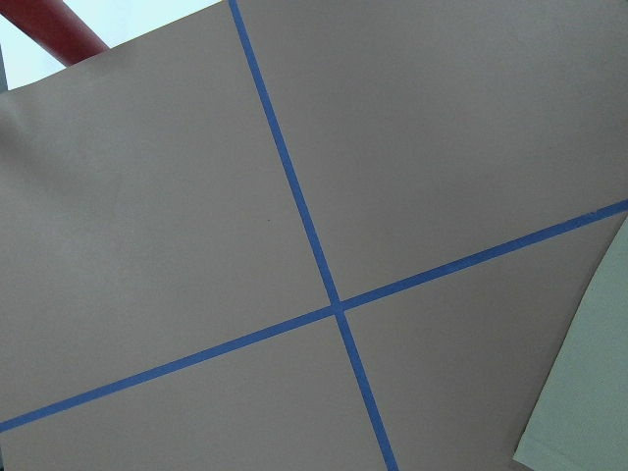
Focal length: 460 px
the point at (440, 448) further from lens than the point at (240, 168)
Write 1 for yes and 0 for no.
0
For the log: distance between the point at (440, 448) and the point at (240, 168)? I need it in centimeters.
35.1 cm
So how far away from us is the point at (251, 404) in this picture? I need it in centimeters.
46.0 cm
